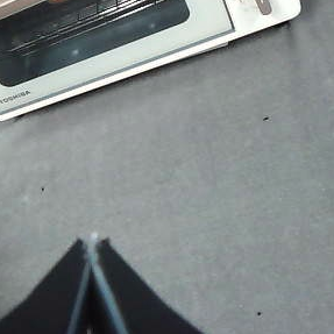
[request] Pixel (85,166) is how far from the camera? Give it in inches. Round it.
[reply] Around 22 inches.
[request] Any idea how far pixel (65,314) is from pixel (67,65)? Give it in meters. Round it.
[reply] Approximately 0.49 meters.
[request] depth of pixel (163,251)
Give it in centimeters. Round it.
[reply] Maybe 49 centimeters.
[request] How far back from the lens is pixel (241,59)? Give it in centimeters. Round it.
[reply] 57 centimeters or so.
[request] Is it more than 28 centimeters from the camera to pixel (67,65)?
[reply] yes
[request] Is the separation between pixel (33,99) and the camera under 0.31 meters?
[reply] no
